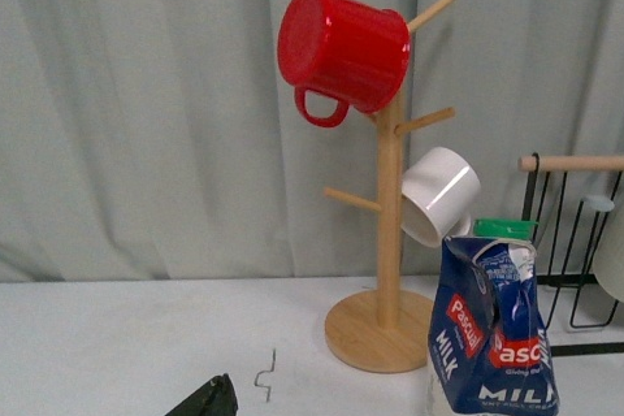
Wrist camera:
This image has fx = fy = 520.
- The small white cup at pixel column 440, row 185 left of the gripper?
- no
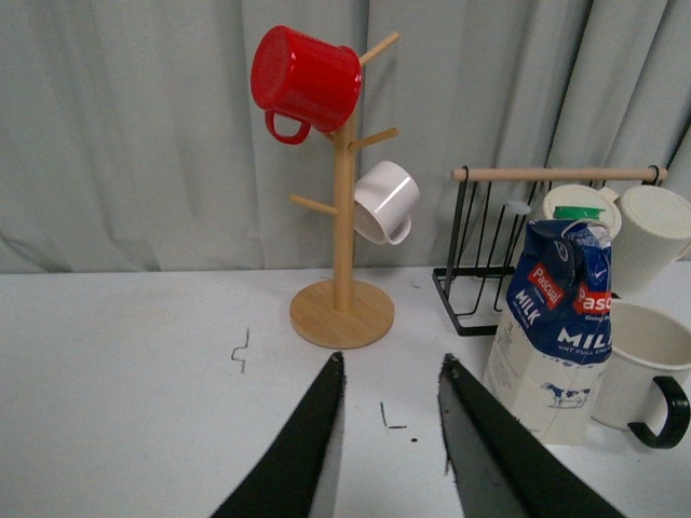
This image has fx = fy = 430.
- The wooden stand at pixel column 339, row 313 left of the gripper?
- yes
